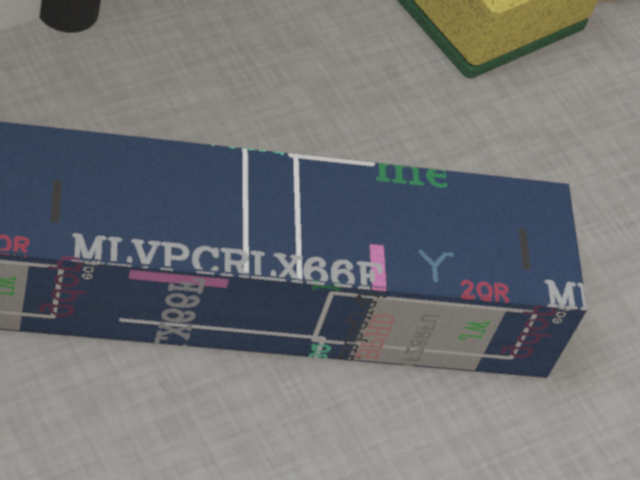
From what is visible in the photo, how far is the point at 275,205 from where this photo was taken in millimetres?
513

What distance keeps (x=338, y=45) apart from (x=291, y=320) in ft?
0.428

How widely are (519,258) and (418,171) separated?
0.131 feet

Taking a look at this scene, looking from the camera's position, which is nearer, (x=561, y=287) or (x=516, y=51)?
(x=561, y=287)

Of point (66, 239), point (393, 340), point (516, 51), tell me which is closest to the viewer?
point (66, 239)

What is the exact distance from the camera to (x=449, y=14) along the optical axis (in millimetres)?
605

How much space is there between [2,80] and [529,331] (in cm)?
18.5

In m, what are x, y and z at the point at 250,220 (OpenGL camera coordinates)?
(-0.020, 0.006, -0.508)

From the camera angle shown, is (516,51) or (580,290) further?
(516,51)

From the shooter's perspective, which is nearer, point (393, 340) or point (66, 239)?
point (66, 239)

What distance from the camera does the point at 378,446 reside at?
0.519 metres

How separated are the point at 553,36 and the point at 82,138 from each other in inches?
7.56

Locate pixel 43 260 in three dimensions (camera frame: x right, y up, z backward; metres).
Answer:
(-0.075, -0.006, -0.488)

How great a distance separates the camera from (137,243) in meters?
0.495

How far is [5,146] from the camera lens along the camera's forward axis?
505 mm

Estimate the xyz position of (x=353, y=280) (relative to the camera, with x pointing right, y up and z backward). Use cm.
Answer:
(0.9, -1.1, -50.3)

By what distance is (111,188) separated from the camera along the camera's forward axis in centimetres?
50.4

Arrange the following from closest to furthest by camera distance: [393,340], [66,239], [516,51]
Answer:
[66,239]
[393,340]
[516,51]

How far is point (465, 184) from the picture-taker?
53.3cm

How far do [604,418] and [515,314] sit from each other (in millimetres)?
51

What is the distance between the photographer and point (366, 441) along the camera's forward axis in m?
0.519

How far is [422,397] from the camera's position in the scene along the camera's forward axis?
1.746 feet

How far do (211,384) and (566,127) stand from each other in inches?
6.55
